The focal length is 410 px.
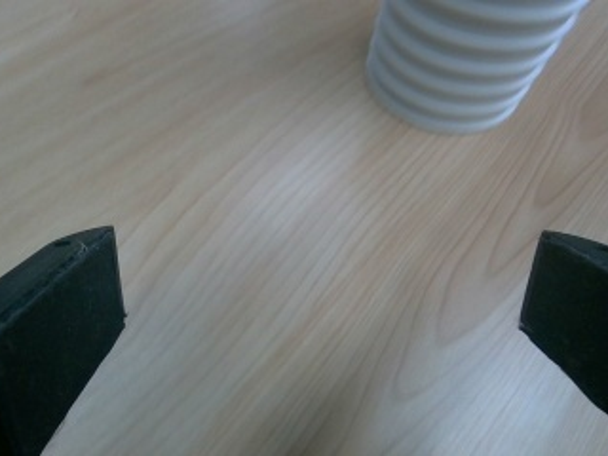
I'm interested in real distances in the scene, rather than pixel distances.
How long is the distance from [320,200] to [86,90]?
0.148 meters

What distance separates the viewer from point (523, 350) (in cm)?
16.3

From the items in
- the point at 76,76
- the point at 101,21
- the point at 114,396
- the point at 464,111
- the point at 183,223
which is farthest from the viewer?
the point at 101,21

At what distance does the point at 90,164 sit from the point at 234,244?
3.41 inches

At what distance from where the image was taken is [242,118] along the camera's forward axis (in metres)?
0.219

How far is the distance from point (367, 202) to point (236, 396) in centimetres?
10.3

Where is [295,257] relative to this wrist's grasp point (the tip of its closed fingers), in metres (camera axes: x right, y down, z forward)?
(-0.008, 0.006, 0.065)

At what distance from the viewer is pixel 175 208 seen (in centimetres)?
18.8

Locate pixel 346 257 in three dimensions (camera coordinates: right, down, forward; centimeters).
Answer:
(1.8, 1.3, 18.0)

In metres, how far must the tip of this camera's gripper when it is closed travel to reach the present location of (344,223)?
0.077

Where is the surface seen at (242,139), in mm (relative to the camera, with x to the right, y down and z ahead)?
(-32, -46, 211)

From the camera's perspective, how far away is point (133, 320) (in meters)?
0.159

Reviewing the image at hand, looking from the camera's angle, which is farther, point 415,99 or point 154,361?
point 415,99

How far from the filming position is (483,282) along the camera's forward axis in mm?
177

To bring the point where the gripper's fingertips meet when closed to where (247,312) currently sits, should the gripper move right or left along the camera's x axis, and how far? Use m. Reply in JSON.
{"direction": "left", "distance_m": 0.027}

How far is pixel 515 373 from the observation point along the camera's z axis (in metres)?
0.159

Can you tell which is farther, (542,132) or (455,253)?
(542,132)

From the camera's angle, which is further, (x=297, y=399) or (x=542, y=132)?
(x=542, y=132)

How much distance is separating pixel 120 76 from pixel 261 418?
0.199 metres

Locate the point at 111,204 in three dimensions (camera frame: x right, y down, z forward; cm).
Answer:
(-9.0, -1.1, 18.6)

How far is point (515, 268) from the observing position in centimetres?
18.2

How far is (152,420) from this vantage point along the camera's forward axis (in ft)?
0.464

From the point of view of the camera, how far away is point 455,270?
17.9 centimetres

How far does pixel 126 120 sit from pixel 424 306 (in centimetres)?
17.5

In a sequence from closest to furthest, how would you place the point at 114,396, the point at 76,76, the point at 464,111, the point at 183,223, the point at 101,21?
1. the point at 114,396
2. the point at 183,223
3. the point at 464,111
4. the point at 76,76
5. the point at 101,21

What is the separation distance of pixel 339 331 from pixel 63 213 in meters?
0.134

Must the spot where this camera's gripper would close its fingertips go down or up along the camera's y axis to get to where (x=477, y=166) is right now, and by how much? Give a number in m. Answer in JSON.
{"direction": "up", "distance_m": 0.037}
